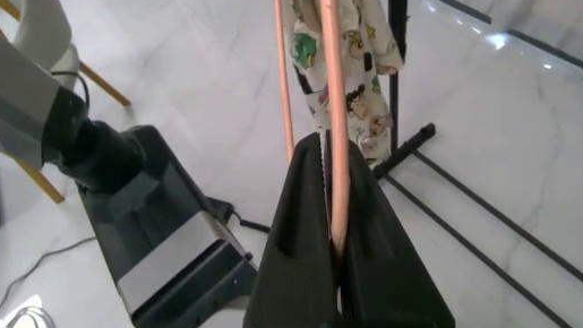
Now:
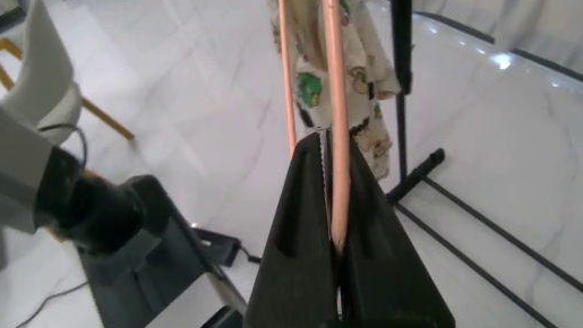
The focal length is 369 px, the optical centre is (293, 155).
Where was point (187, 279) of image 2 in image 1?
[184, 216]
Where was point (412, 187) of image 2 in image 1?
[402, 159]
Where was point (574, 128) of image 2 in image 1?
[561, 108]
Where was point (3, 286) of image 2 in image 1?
[0, 243]
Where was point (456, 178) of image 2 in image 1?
[446, 152]
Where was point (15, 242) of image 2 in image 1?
[12, 201]
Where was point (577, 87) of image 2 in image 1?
[568, 69]
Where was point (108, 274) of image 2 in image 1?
[108, 212]
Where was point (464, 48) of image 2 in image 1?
[461, 26]
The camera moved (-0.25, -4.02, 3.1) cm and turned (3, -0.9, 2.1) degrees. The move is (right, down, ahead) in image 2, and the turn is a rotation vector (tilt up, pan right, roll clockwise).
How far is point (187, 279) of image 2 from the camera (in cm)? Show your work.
Match in image 1: (184, 216)
Lens distortion: small
With the camera's turn undone = (184, 216) rotated by (-3, 0.9, -2.1) degrees = (192, 240)
Disparity in y = 240 - 279 = -39 px
Pixels from centre = 240 - 155 = 85 px
Depth = (focal length * move down - pixels from centre * move ahead) / disparity = (369 * (-4.02) - 85 * 3.1) / (-39) = (-1483.38 - 263.5) / (-39) = -1746.88 / (-39) = 44.8 cm
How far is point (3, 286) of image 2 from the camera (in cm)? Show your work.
Match in image 1: (0, 243)
Lens distortion: small
With the camera's turn undone = (0, 243) rotated by (-3, 0.9, -2.1) degrees = (9, 273)
Disparity in y = 273 - 286 = -13 px
Pixels from centre = 273 - 155 = 118 px
Depth = (focal length * move down - pixels from centre * move ahead) / disparity = (369 * (-4.02) - 118 * 3.1) / (-13) = (-1483.38 - 365.8) / (-13) = -1849.18 / (-13) = 142.2 cm
